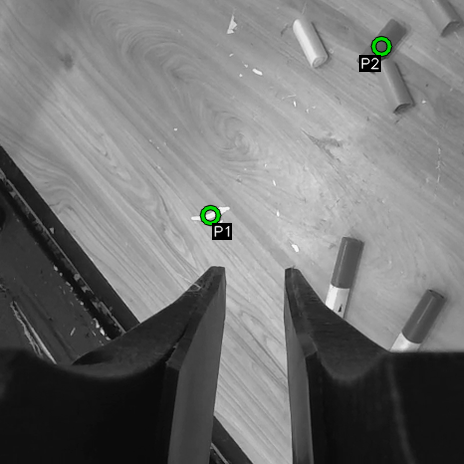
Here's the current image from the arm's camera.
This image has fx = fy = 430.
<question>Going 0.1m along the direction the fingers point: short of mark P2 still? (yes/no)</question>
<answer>yes</answer>
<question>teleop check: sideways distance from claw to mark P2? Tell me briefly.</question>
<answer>Seen from the wrist camera, mark P2 is offset from the fingertips by 0.070m right.</answer>
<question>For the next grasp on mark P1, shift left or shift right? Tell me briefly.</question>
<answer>To reach mark P1, the hand has to go left.</answer>
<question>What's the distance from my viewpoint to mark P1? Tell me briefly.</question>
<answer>The estimated depth of mark P1 from the camera is 0.315m.</answer>
